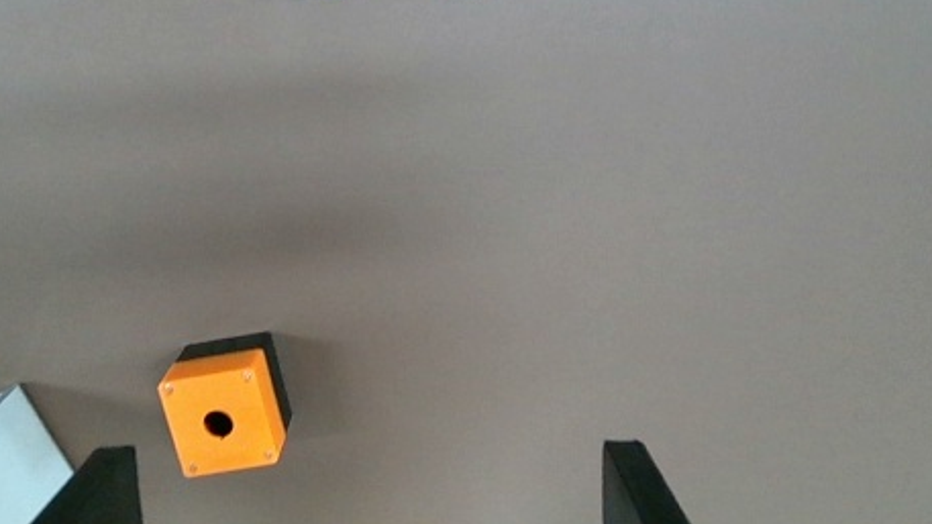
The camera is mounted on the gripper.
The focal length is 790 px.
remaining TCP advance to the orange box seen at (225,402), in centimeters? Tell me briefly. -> Around 38.8 centimetres forward.
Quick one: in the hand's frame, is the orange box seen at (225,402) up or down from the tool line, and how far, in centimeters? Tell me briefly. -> It's 15.3 centimetres down.
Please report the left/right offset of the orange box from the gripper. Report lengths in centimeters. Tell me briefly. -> Probably 12.7 centimetres left.
